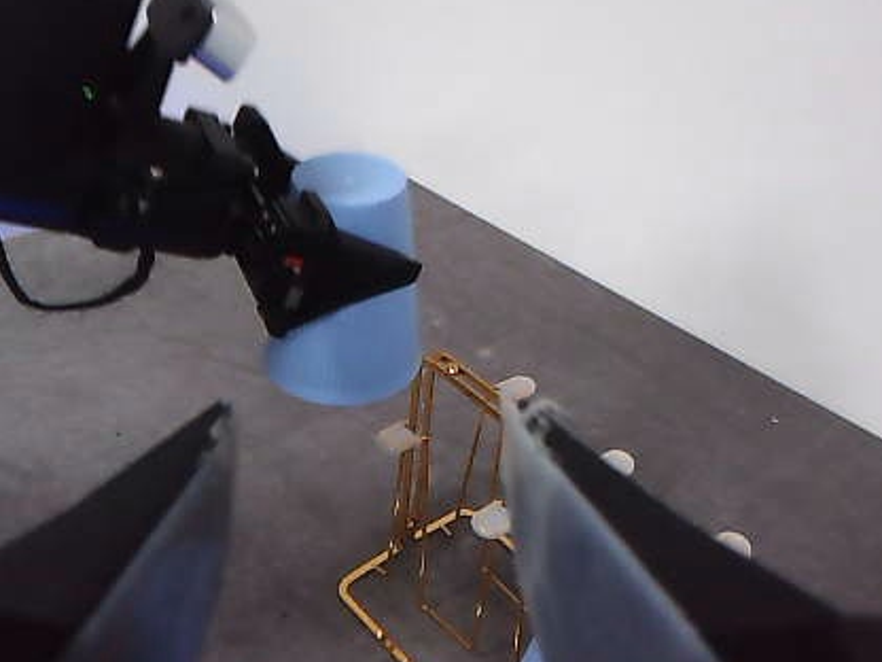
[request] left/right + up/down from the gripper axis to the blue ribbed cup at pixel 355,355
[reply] 0.6 in to the left and 5.9 in down
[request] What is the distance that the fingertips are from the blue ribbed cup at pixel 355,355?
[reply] 13.7 in
